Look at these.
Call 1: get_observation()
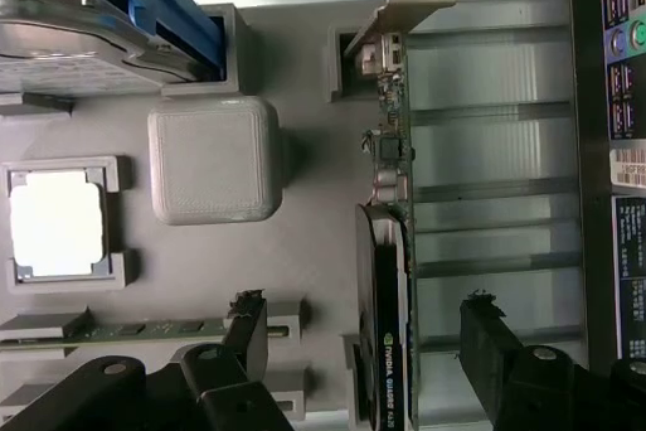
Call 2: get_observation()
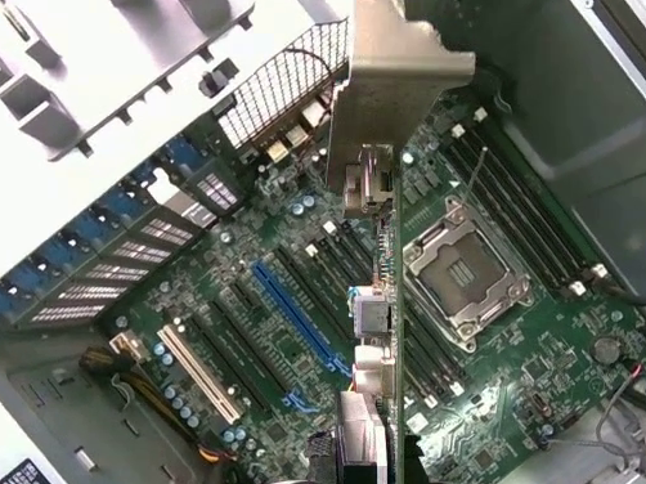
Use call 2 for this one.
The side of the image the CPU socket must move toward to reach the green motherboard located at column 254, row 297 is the left.
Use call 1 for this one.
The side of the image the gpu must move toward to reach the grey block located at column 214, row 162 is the left.
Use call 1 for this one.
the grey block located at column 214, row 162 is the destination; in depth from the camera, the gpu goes closer
